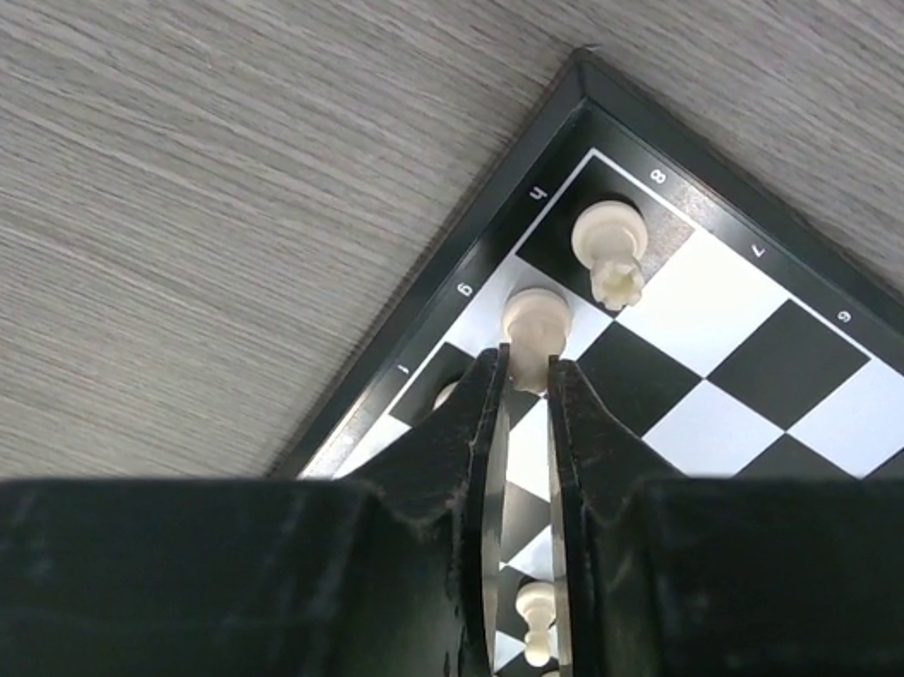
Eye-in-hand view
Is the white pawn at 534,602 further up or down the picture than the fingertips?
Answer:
The white pawn at 534,602 is further down in the picture.
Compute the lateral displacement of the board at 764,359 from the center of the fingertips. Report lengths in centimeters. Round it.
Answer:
For the board at 764,359: 6 cm right.
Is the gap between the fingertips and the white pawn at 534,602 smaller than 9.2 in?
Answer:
Yes.
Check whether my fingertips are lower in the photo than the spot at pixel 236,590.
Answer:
No.
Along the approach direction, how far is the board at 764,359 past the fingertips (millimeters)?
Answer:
Something like 18 mm.
